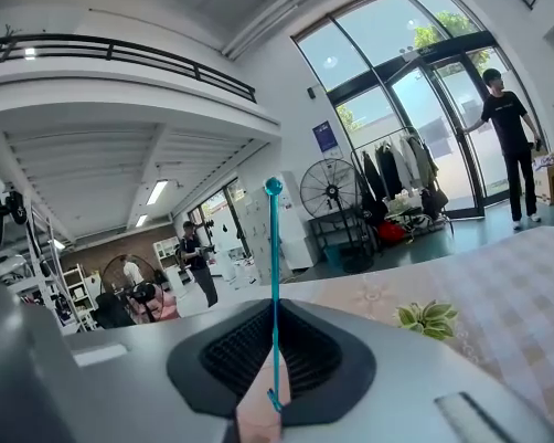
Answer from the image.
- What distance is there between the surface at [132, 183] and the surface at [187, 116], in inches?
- I'd say 82.0 inches.
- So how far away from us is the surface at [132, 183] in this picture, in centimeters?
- 255.5 centimeters.
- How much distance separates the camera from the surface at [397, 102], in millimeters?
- Maybe 1915 millimeters.
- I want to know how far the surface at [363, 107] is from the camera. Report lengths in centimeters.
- Depth: 223.2 centimeters.
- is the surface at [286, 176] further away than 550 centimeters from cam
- Nope
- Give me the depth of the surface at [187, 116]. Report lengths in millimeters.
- Its depth is about 1527 millimeters.
